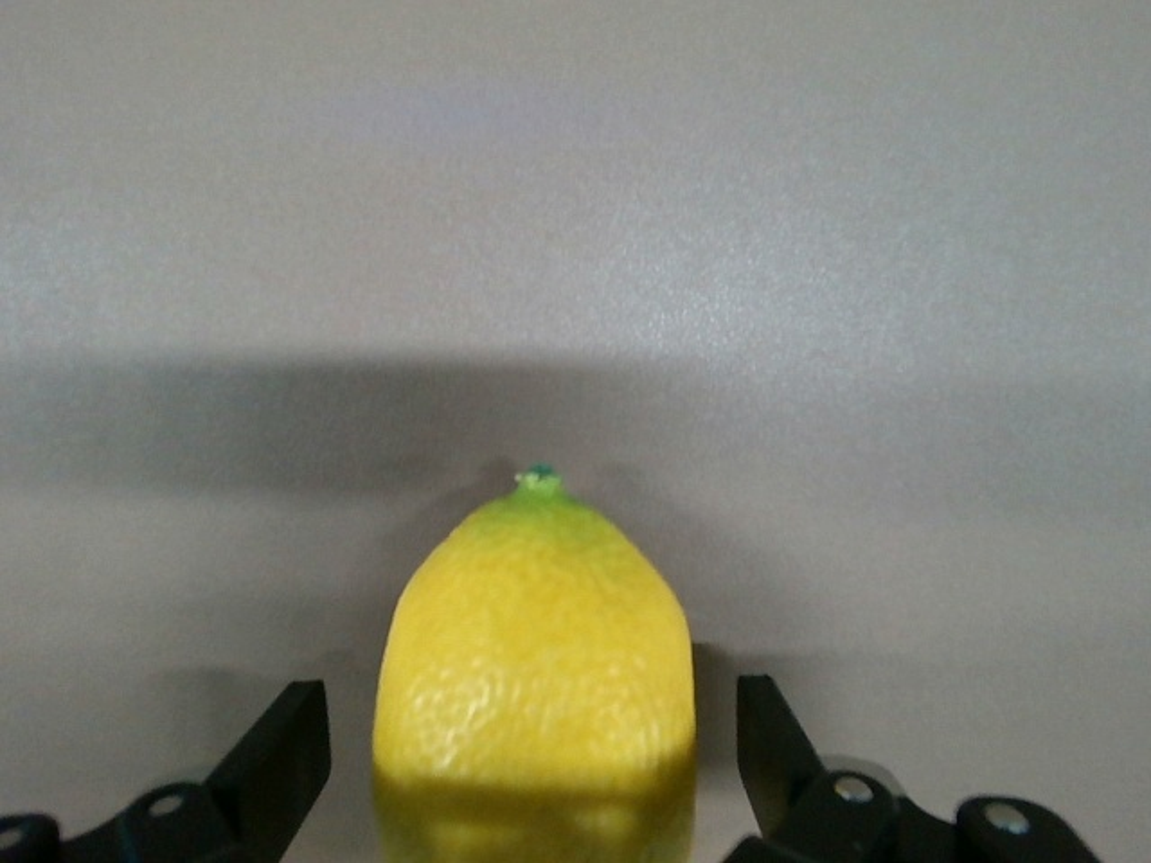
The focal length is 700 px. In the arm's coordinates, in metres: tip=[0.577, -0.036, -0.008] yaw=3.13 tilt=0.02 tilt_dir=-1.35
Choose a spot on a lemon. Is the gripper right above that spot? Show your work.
Lemon: at (533, 664)
Going straight down, the gripper lands at: (533, 687)
Offset right in the picture ≈ 0.004 m
Offset up in the picture ≈ 0.029 m
Picture right, in the arm's axes = (cos(yaw), sin(yaw)) = (cos(3.13), sin(3.13)) = (-1.000, 0.012)
Picture up, in the arm's axes = (-sin(yaw), cos(yaw)) = (-0.012, -1.000)
Move = offset right × picture right + offset up × picture up = 0.004 × (-1.000, 0.012) + 0.029 × (-0.012, -1.000) = (-0.004, -0.029) m
Goal = tip + move = (0.577, -0.036) + (-0.004, -0.029) = (0.573, -0.065) m
Length of the move = √((-0.004)² + (-0.029)²) = 0.029 m
Lined up (within 0.02 m)? 0.029 ≥ 0.02, so no
